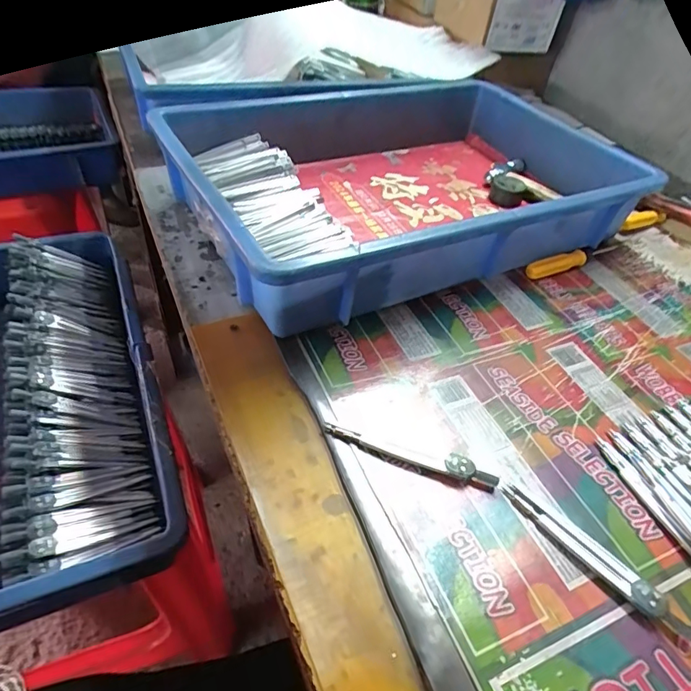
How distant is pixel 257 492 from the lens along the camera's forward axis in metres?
0.284

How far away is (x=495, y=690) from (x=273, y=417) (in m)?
0.189

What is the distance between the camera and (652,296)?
0.470 meters

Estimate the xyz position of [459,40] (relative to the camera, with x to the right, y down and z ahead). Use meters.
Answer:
(0.163, -0.435, 0.703)

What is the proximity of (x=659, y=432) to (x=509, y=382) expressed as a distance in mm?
104

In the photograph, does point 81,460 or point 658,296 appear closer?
point 81,460

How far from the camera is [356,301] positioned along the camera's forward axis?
0.379 metres

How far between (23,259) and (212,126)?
0.260 metres

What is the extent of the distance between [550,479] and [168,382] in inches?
36.70

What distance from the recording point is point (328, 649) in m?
0.235

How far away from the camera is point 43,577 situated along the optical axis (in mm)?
331

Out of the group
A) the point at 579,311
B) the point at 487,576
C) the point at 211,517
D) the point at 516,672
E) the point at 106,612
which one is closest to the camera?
the point at 516,672

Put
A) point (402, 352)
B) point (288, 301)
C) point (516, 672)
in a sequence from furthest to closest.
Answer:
point (402, 352) > point (288, 301) > point (516, 672)

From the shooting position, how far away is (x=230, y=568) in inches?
34.94

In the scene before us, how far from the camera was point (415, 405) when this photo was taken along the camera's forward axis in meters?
0.346

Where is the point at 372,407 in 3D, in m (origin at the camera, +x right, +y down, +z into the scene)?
(0.018, 0.042, 0.339)

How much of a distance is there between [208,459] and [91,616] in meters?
0.357

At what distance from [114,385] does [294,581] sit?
33.3cm

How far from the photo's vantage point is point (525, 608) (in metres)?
0.257

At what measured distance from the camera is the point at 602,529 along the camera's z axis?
0.294m

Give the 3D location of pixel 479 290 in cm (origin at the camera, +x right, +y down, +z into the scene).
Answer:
(12.1, -5.0, 44.6)

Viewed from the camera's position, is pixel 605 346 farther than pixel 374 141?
No
